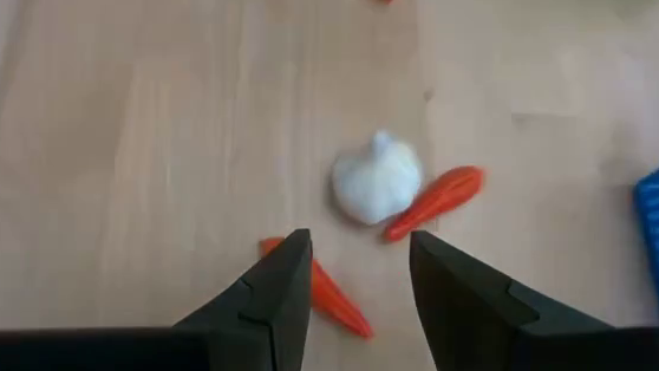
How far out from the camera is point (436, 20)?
21.1 cm

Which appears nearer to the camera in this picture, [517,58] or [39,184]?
[39,184]

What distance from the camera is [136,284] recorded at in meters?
0.145

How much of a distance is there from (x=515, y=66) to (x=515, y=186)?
0.070m

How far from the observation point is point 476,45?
21.1 cm

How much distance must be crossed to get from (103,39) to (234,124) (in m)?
0.071

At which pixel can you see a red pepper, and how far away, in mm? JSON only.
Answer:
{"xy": [332, 295], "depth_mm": 149}

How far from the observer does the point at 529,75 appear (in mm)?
213

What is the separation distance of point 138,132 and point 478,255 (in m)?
0.159

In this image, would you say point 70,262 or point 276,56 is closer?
point 70,262

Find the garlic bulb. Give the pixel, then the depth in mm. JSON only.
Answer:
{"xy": [376, 180], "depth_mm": 147}

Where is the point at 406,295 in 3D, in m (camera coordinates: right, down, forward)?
(0.033, 0.047, 0.164)

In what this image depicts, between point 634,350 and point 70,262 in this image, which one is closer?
point 634,350

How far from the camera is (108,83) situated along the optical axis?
0.164m

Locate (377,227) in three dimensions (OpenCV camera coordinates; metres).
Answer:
(0.021, 0.018, 0.170)

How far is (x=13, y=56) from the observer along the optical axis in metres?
0.160

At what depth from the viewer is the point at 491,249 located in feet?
0.584

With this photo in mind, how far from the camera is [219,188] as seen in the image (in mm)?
161
